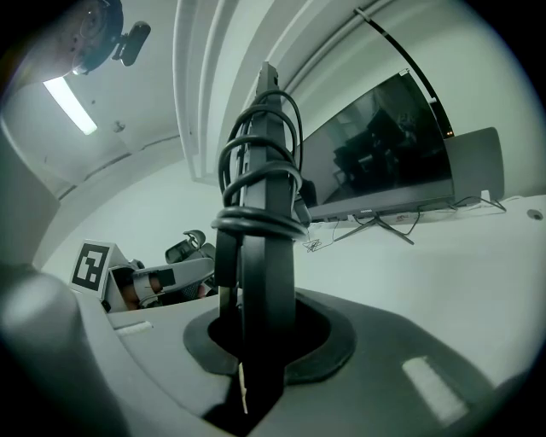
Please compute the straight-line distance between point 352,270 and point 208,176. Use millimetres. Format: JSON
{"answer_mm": 2515}
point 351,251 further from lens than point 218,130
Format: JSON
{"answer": false}
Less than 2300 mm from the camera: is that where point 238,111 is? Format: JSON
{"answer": true}
